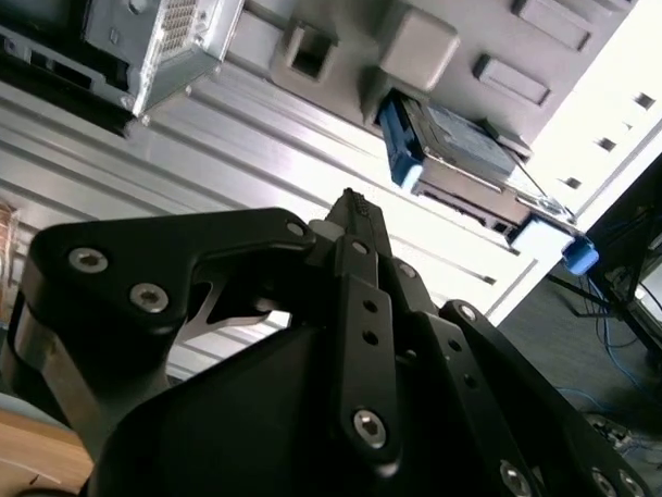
Report the depth value at pixel (270,380). 0.073 m.
Which is nearest the camera out of pixel (621,364) and pixel (301,110)? Pixel (301,110).
which is nearer, pixel (347,426) or pixel (54,163) Pixel (347,426).
Is pixel (653,28) less than 0.6 m from the camera? Yep.
